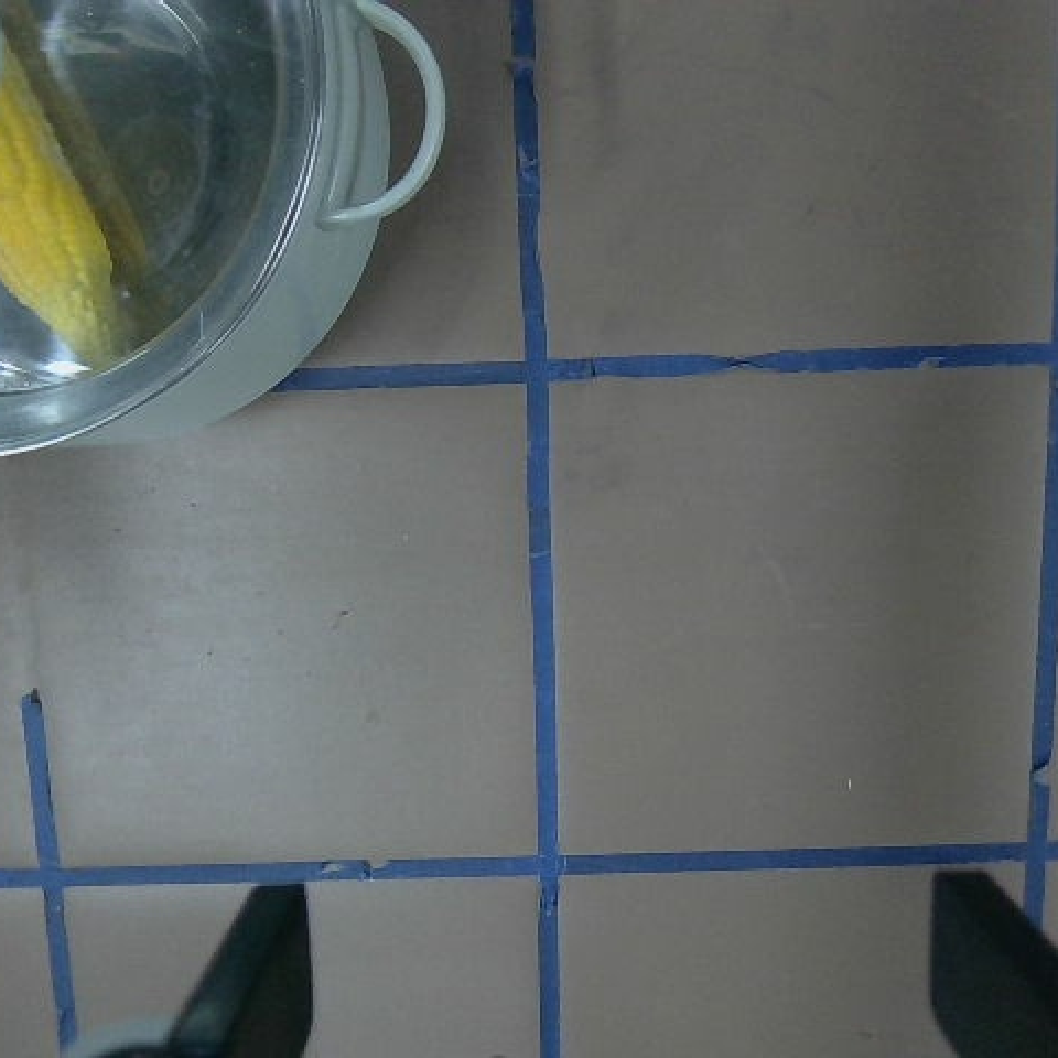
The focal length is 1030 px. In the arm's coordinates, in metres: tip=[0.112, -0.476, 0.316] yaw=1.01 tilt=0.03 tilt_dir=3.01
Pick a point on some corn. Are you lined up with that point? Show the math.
Corn: at (12, 188)
Where the gripper would land: (573, 592)
Error right in the picture ≈ -0.199 m
Error up in the picture ≈ 0.165 m
Picture right, in the arm's axes = (cos(yaw), sin(yaw)) = (cos(1.01), sin(1.01)) = (0.532, 0.847)
Picture up, in the arm's axes = (-sin(yaw), cos(yaw)) = (-0.847, 0.532)
Move = error right × picture right + error up × picture up = -0.199 × (0.532, 0.847) + 0.165 × (-0.847, 0.532) = (-0.246, -0.081) m
Target = tip + move = (0.112, -0.476) + (-0.246, -0.081) = (-0.134, -0.557) m
Distance to move = √((-0.246)² + (-0.081)²) = 0.259 m
Lined up (within 0.02 m)? 0.259 ≥ 0.02, so no
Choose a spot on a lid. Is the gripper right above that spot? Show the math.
Lid: at (45, 254)
Where the gripper would land: (573, 592)
Error right in the picture ≈ -0.192 m
Error up in the picture ≈ 0.143 m
Picture right, in the arm's axes = (cos(yaw), sin(yaw)) = (cos(1.01), sin(1.01)) = (0.532, 0.847)
Picture up, in the arm's axes = (-sin(yaw), cos(yaw)) = (-0.847, 0.532)
Move = error right × picture right + error up × picture up = -0.192 × (0.532, 0.847) + 0.143 × (-0.847, 0.532) = (-0.223, -0.087) m
Target = tip + move = (0.112, -0.476) + (-0.223, -0.087) = (-0.111, -0.563) m
Distance to move = √((-0.223)² + (-0.087)²) = 0.239 m
Lined up (within 0.02 m)? 0.239 ≥ 0.02, so no
